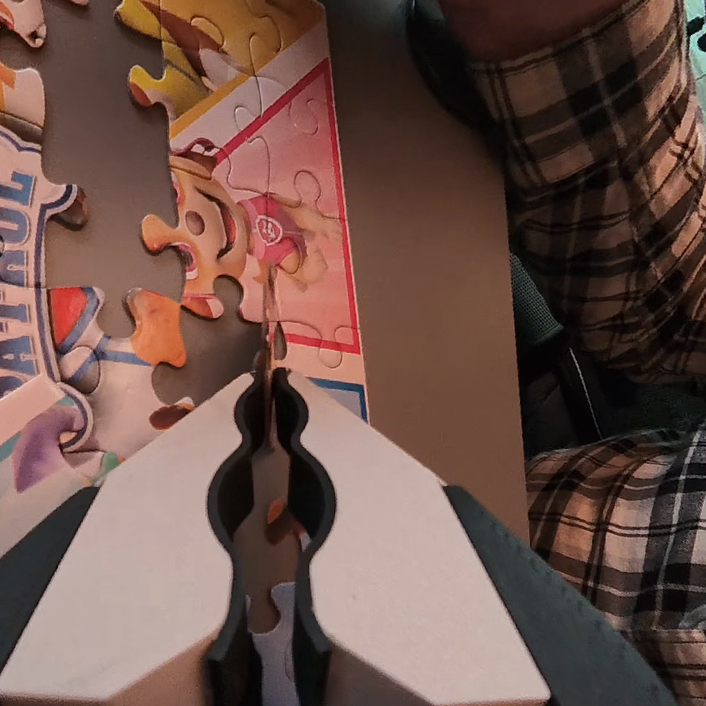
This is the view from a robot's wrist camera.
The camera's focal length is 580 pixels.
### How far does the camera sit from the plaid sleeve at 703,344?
15.1 inches

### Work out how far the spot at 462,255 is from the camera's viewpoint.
10.0 inches

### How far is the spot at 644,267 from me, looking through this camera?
13.6 inches

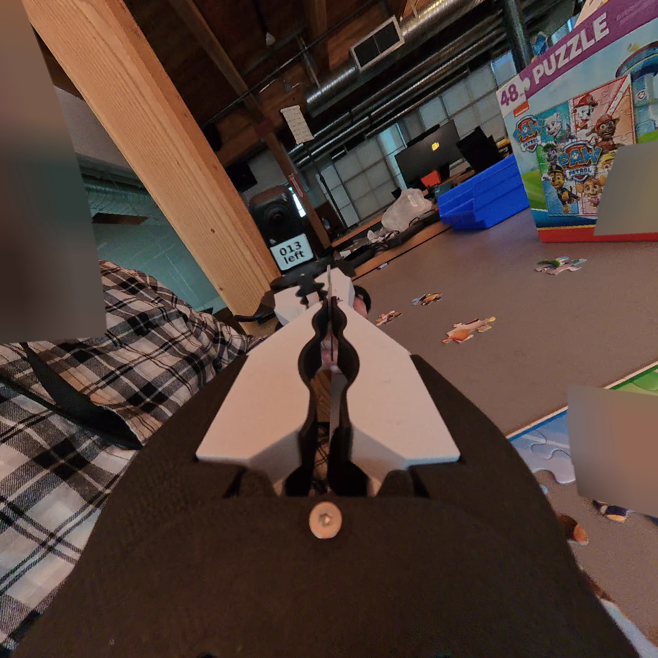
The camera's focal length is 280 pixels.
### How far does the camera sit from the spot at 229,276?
32.3 inches

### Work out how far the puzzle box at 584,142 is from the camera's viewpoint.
11.3 inches

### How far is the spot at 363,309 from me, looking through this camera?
10.5 inches

